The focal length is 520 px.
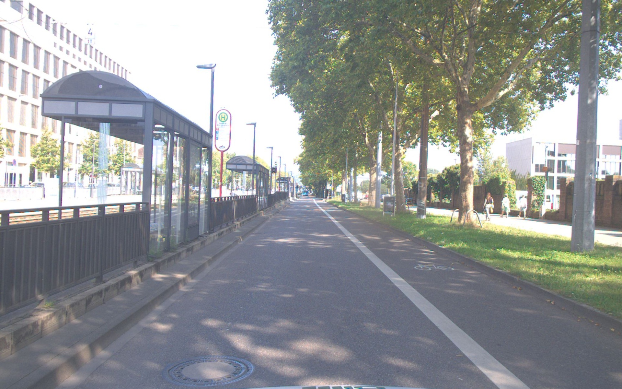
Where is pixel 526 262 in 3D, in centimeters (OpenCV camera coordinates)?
(434, 140, 1079)

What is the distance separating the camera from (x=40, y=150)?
59.4 metres

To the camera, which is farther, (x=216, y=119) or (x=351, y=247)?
(x=216, y=119)

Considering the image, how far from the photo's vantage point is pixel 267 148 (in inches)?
1704

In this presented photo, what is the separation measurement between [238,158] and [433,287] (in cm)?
2324

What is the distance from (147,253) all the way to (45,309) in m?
3.37

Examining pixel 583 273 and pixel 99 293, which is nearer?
pixel 99 293

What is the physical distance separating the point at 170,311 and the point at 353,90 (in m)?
27.1

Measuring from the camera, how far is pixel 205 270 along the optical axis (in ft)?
33.4

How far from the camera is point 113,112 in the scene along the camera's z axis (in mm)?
8567

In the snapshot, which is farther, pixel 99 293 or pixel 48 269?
pixel 99 293

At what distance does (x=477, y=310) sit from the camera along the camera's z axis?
692 centimetres

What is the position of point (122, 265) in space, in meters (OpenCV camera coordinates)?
(-2.68, 0.98, 7.26)

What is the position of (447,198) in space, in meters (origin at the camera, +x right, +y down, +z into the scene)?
(14.93, 0.74, 59.42)

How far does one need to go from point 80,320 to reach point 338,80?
3008 centimetres

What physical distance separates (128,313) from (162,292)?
4.04 feet

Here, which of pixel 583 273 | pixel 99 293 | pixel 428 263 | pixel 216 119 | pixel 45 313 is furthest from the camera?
pixel 216 119

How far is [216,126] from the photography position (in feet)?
58.9

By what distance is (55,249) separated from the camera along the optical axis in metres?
5.30

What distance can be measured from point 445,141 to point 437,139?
3.65 feet

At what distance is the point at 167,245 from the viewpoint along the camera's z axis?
30.6 ft

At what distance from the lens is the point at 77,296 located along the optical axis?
5794mm

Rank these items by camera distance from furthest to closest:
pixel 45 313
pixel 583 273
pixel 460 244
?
pixel 460 244 > pixel 583 273 > pixel 45 313
